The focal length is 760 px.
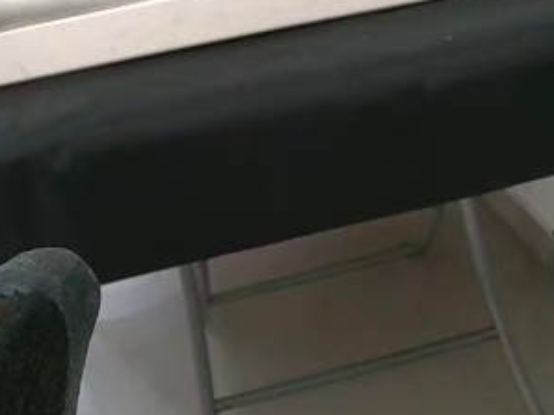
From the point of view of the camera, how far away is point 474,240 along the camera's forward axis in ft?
3.299

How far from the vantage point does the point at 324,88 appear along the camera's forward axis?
16.66 inches

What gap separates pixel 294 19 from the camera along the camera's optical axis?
486 millimetres

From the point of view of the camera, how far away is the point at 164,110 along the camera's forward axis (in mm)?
422

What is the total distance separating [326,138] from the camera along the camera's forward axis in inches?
16.72

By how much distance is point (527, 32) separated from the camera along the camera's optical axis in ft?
1.456

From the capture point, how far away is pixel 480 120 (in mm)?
437

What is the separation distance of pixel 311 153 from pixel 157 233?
0.322 ft

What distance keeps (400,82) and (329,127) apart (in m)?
0.048

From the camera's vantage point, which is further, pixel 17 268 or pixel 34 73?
pixel 34 73

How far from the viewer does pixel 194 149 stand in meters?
0.413

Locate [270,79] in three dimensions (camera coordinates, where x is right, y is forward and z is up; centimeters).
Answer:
(-0.4, 43.3, 7.5)

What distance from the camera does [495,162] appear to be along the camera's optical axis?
1.475 feet

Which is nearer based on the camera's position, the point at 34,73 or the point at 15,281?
the point at 15,281

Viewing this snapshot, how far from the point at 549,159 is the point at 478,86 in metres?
0.069

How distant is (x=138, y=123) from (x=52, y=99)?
0.224 ft

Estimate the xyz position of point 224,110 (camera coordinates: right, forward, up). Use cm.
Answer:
(-2.9, 41.6, 5.4)

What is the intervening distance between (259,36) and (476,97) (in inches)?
5.86

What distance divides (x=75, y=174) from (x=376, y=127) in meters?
0.169

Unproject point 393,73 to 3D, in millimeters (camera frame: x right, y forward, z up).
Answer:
(66, 427, 77)
